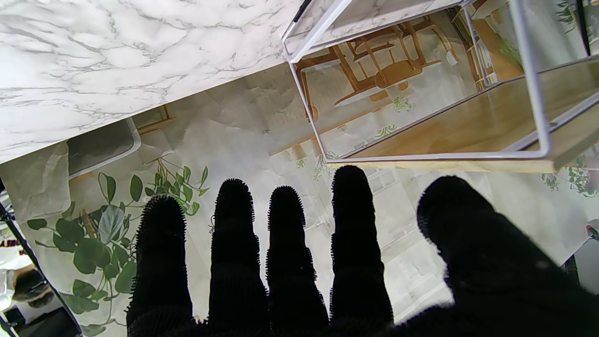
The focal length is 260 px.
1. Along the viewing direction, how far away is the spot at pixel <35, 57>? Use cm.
17.7 centimeters from the camera.
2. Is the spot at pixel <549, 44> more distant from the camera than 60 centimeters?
Yes.
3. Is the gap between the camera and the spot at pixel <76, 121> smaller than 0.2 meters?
No.
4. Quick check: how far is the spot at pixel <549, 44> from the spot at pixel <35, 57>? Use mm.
About 1588 millimeters, straight-line.
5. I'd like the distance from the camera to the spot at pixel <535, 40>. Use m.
About 1.044 meters from the camera.
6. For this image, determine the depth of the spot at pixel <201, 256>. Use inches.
I'd estimate 24.1 inches.
